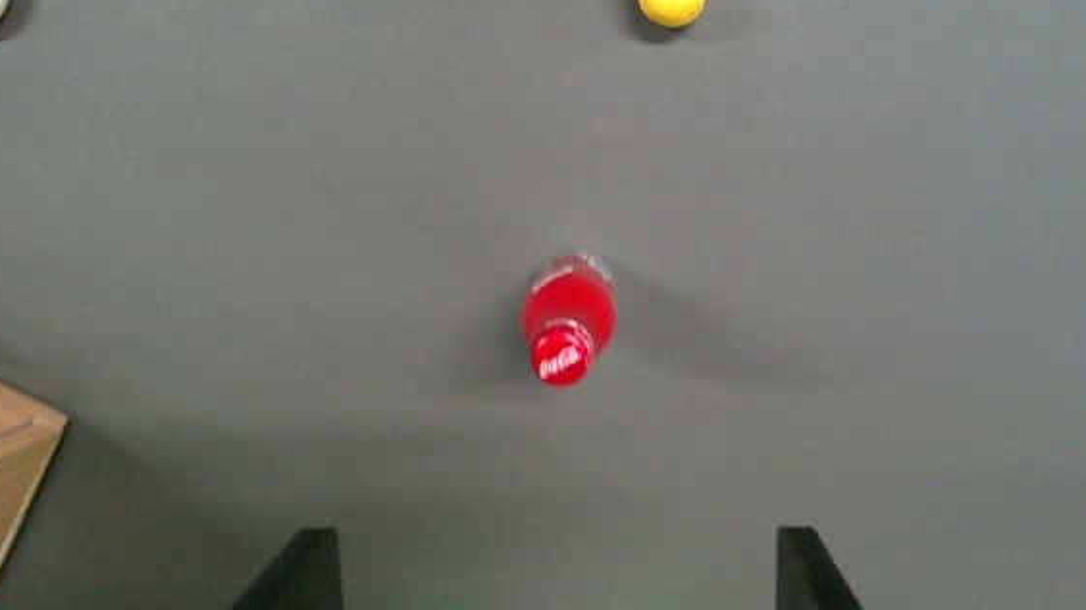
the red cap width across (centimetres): 3.0
